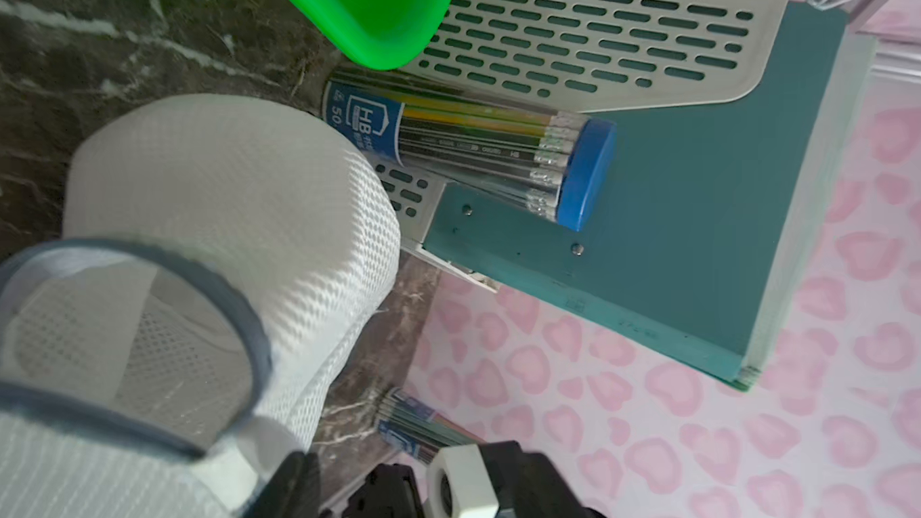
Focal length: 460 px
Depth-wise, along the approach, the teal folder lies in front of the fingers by 197 mm.
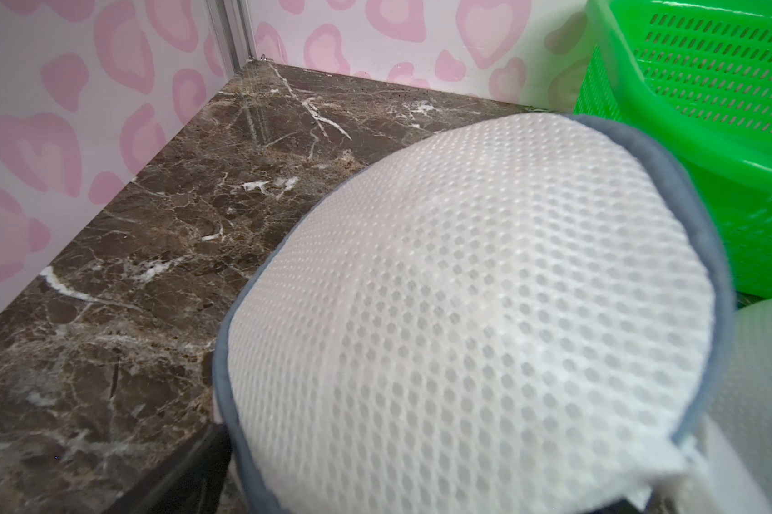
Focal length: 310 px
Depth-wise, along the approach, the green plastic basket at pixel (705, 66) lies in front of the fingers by 249 mm.
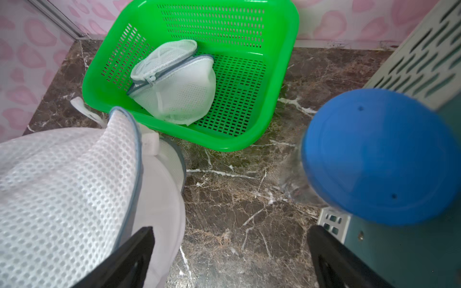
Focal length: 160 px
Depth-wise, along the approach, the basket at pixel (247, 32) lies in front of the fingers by 327 mm.
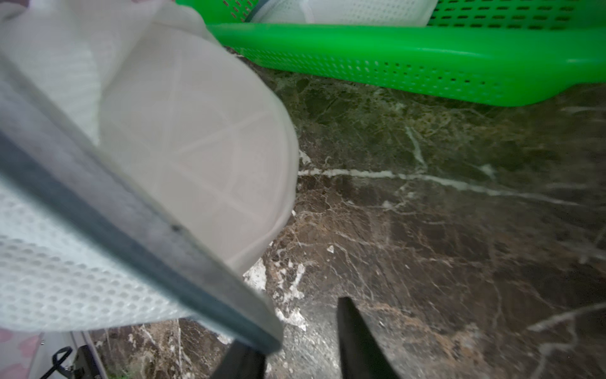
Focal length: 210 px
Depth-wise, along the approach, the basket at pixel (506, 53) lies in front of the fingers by 31 mm.
